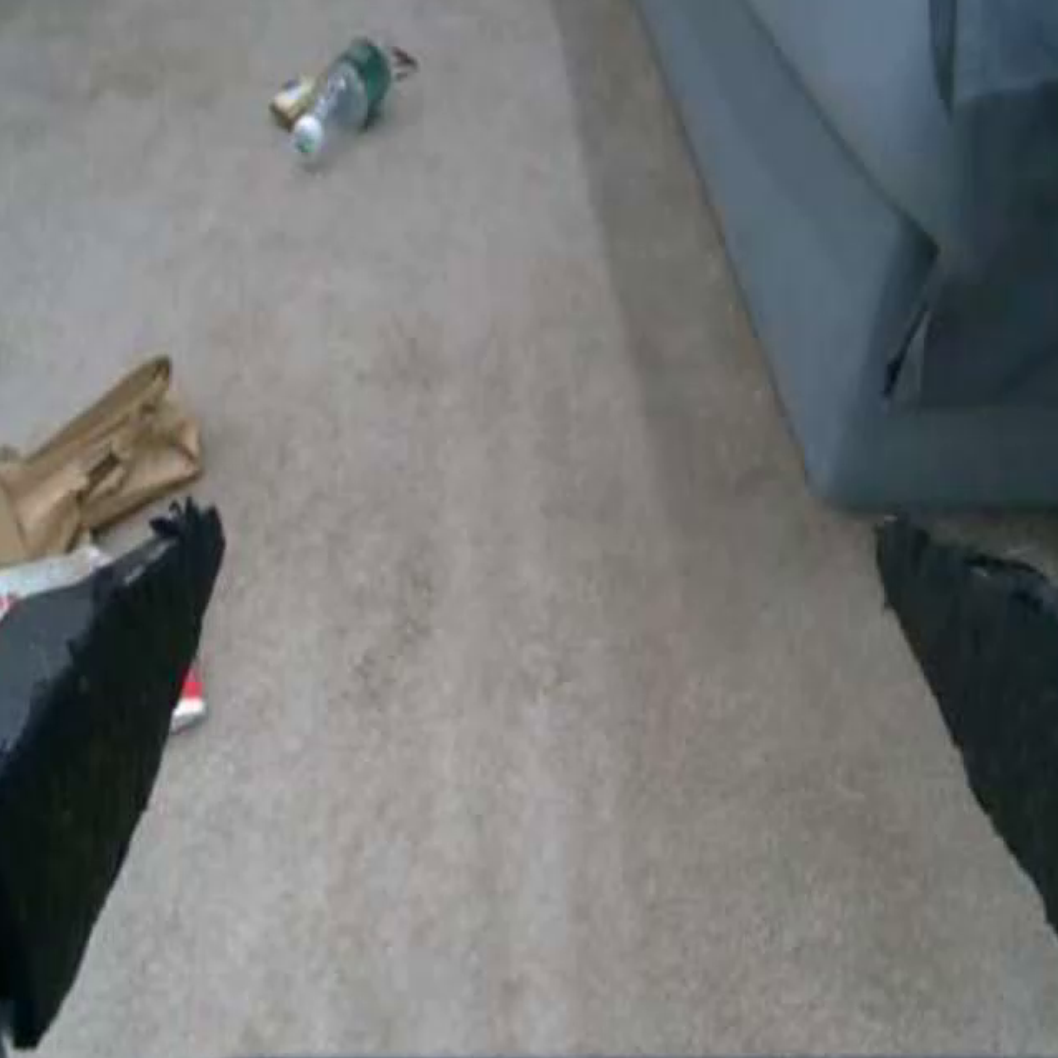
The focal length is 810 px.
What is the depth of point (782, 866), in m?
0.43
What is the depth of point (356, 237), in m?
0.81
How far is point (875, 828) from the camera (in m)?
0.44
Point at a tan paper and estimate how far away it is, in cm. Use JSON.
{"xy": [131, 447], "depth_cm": 57.9}
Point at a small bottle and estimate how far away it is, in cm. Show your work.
Location: (356, 83)
Edge pixels: (305, 162), (380, 49)
Span in the image = sqrt((380 - 305)**2 + (162 - 49)**2) = 136 px
Physical span ~ 15.4 cm
Distance = focal length * physical span / span in the image = 810 * 15.4 / 136 = 91.7 cm
